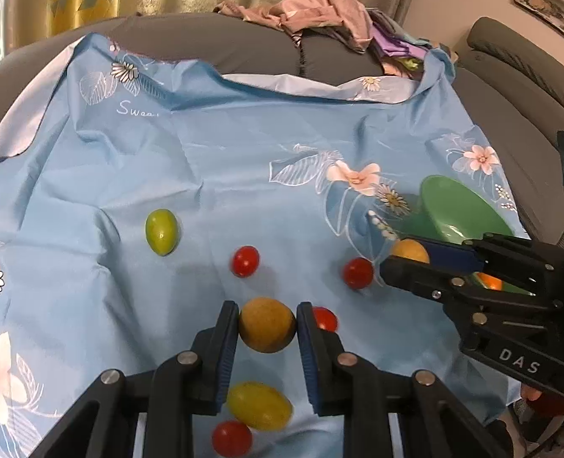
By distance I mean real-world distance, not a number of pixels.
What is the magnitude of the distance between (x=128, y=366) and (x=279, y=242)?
18.4 cm

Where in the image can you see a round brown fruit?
[267,325]

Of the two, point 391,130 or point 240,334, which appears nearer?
point 240,334

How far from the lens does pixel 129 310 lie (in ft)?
0.575

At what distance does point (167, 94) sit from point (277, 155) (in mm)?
246

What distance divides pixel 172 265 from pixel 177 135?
235mm

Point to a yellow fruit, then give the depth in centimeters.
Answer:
(259, 406), 13.6 centimeters

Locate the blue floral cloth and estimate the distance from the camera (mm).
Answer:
(228, 171), 288 mm

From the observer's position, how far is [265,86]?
1.607 ft

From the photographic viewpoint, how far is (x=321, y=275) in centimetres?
25.2

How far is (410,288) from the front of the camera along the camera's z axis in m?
0.123

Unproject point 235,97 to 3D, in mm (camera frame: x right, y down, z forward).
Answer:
(-94, -274, 483)

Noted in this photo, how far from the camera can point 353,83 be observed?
0.544 meters

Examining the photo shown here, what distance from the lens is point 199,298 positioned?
20.7 centimetres

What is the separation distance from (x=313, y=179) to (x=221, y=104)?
290 mm

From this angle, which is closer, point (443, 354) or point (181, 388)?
point (181, 388)

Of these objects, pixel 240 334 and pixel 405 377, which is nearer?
pixel 405 377

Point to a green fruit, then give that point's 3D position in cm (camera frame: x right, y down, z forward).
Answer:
(161, 232), at (-10.8, 0.2, 21.6)

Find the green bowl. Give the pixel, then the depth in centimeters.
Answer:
[460,215], 33.2 centimeters

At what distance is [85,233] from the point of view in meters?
0.186

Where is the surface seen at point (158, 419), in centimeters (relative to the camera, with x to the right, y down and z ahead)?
(-3.0, 4.7, 4.6)

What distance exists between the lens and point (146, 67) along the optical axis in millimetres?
329
